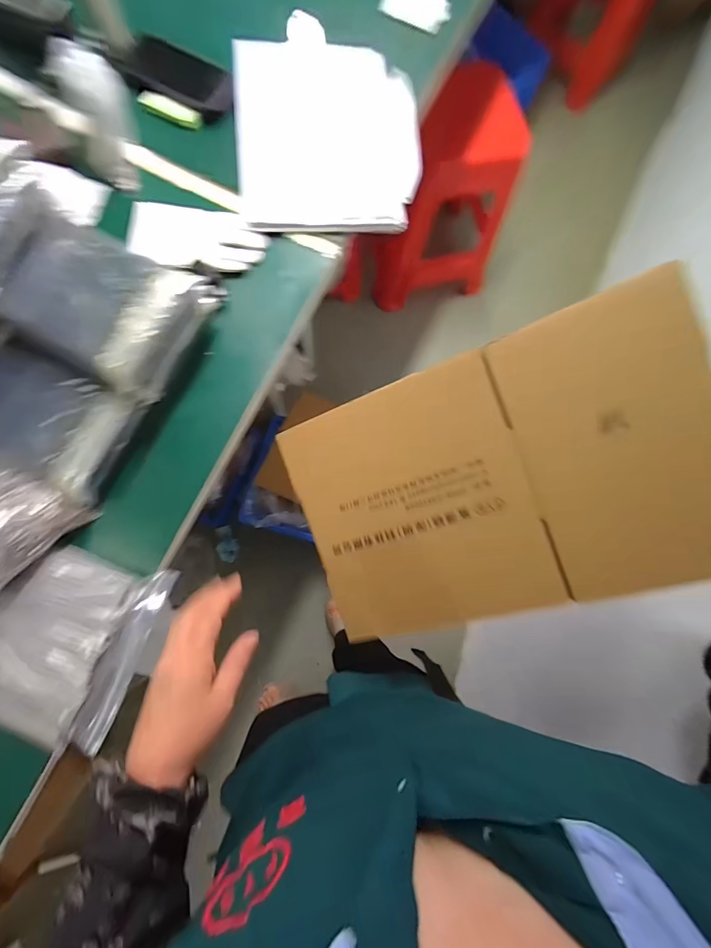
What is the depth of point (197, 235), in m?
0.50
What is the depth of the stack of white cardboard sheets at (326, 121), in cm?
55.7
